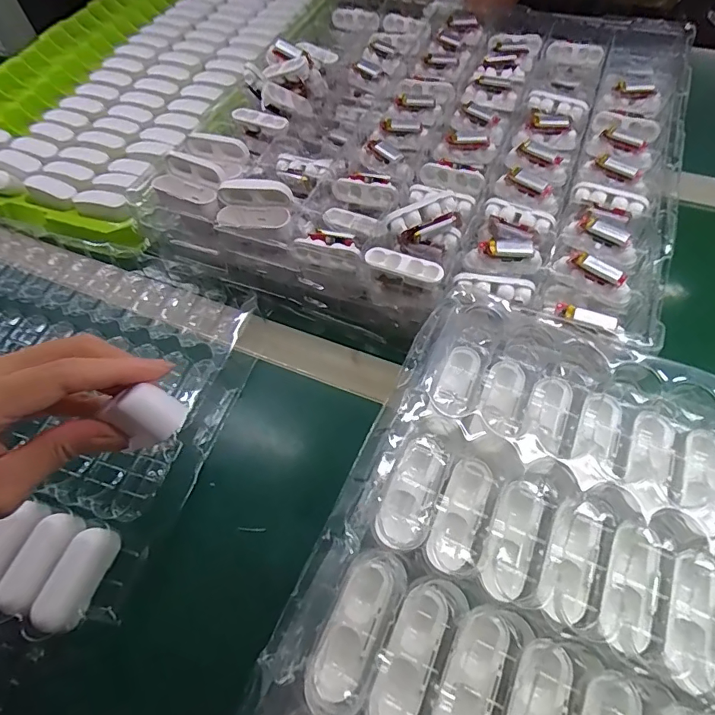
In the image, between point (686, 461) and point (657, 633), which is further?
point (686, 461)

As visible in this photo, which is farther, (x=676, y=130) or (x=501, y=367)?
(x=676, y=130)

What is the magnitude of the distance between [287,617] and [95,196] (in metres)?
0.464

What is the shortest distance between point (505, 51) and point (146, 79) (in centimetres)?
46.3

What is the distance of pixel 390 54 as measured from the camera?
52.4 centimetres

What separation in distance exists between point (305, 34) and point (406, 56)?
0.134 metres

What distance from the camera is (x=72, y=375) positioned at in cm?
21.3

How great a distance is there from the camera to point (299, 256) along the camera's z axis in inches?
15.68

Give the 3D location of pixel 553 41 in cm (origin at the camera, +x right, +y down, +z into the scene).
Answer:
(23.0, -37.1, 52.4)

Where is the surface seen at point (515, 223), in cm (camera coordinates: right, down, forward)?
(14.0, -11.9, 40.1)

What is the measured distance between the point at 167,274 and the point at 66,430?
0.274 meters

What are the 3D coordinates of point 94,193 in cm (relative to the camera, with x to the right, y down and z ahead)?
(-27.8, -17.5, 49.5)

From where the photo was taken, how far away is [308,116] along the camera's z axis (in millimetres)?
499

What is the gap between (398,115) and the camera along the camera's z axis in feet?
1.611

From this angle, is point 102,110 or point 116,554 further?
point 102,110

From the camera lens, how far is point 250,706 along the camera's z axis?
217mm

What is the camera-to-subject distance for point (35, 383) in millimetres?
208

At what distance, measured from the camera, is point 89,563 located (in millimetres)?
315

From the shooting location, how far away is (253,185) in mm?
390

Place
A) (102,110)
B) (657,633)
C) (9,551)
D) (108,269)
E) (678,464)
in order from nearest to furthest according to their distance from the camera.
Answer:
(657,633)
(678,464)
(9,551)
(108,269)
(102,110)

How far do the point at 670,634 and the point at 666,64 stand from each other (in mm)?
566

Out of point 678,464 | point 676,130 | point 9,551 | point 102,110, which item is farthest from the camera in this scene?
point 102,110

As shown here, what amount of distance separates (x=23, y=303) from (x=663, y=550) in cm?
55.1
